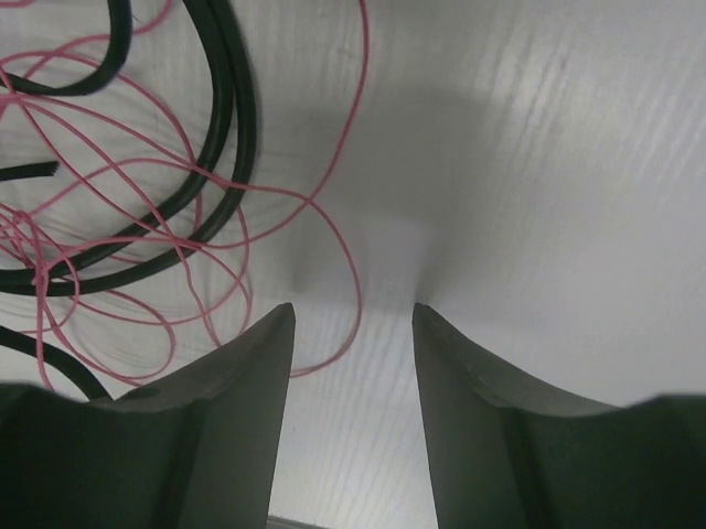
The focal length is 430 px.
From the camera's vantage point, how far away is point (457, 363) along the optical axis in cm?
9.3

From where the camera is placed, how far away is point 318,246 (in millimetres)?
146

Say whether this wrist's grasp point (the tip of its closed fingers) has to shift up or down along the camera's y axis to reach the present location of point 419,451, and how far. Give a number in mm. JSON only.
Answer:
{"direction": "down", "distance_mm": 61}

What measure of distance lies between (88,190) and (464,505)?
0.486 ft

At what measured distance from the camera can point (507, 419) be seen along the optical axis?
0.187ft

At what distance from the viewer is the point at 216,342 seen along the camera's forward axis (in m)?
0.17

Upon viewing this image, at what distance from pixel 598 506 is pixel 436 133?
0.10 m

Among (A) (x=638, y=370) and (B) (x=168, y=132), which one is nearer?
(B) (x=168, y=132)

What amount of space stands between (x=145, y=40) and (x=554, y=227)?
0.13 metres

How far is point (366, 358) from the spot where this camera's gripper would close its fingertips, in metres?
0.02

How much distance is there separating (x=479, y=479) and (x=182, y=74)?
0.13m

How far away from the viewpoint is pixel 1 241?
16.0cm

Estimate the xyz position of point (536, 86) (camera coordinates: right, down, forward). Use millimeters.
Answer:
(49, -50, 115)

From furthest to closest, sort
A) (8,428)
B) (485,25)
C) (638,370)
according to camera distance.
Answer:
(638,370) > (485,25) > (8,428)

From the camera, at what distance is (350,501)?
21.0cm

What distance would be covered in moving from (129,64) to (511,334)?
5.92 inches

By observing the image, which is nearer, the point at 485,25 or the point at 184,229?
the point at 485,25

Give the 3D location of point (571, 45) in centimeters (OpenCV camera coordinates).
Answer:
(5.6, -5.8, 11.0)

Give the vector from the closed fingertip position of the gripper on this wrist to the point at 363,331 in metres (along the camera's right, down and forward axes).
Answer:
(0.005, 0.005, 0.011)

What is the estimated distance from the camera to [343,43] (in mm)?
117

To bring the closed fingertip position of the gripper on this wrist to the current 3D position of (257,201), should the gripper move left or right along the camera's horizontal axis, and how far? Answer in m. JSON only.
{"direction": "left", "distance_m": 0.030}

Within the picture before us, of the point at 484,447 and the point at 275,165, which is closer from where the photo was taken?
the point at 484,447

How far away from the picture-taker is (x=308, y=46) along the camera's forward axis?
0.387 ft

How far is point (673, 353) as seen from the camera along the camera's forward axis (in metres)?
0.15

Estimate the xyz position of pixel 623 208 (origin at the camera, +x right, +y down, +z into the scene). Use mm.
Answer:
(81, -18, 127)

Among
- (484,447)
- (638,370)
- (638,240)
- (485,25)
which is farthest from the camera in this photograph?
(638,370)

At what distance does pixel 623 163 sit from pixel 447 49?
0.197 feet
